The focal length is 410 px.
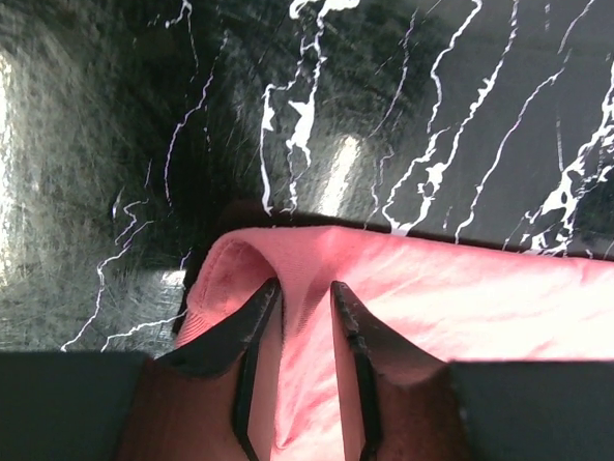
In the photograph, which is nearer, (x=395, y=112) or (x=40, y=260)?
(x=40, y=260)

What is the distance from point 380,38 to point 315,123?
0.111 ft

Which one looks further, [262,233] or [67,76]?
[262,233]

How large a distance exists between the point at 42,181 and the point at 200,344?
0.224 ft

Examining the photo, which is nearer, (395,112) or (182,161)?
(182,161)

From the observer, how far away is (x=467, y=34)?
0.464 feet

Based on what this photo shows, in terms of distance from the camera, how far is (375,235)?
0.16m

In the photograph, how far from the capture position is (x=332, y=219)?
157 mm

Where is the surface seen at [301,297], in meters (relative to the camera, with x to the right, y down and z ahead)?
(-0.002, 0.026, 0.153)

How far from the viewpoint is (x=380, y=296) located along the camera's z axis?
0.584 ft

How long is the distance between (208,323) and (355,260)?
61 millimetres

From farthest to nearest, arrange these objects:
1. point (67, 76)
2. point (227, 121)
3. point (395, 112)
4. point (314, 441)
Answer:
point (314, 441), point (395, 112), point (227, 121), point (67, 76)

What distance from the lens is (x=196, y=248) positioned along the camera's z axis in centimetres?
14.0

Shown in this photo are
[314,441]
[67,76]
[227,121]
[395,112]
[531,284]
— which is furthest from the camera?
[531,284]

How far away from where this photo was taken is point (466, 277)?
0.20 m

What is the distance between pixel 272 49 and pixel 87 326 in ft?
0.36

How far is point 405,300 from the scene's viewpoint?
0.19m

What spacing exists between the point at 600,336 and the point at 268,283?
0.30 meters

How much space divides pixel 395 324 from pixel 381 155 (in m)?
0.09

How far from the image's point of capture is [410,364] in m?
0.07

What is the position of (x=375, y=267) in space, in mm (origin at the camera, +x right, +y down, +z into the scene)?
(28, 16, 167)

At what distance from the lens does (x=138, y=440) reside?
0.120 ft

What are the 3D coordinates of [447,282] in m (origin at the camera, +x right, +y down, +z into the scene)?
(0.067, 0.025, 0.191)
